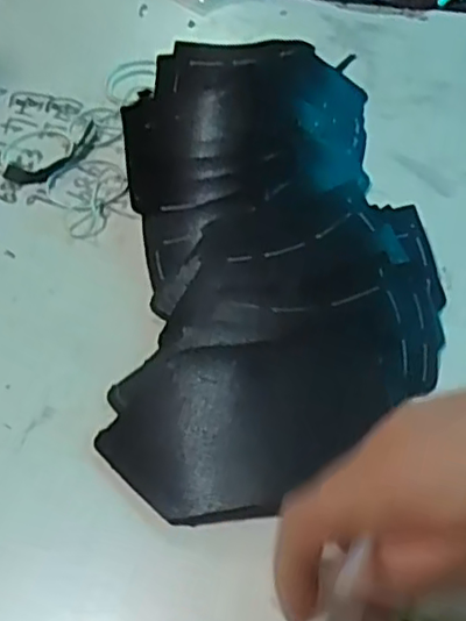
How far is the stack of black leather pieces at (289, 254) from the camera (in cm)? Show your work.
Edges: (268, 42), (268, 515)
Physical size: about 25.8 cm
Size in pixels = 515 - 42 = 473 px
Focal length: about 720 px
Depth = focal length * physical size / size in pixels = 720 * 25.8 / 473 = 39.3 cm
